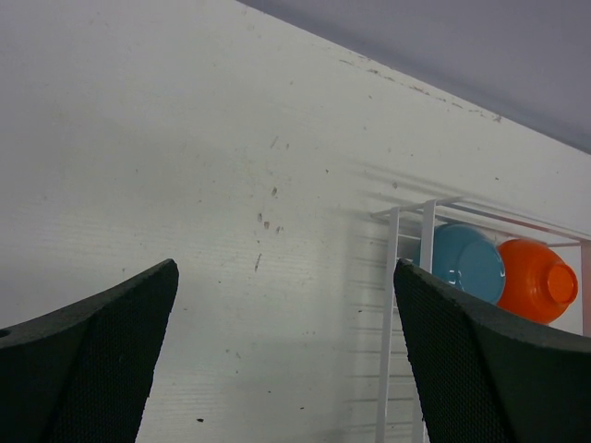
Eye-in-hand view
<question>What's the forward offset of the blue bowl at (466, 258) from the fingertips along the tool axis in millimeters? Return JSON.</question>
<answer>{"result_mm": 141}</answer>
<question>Is the blue bowl at (466, 258) leftward or rightward of the gripper? Return JSON.</question>
<answer>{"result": "right"}</answer>
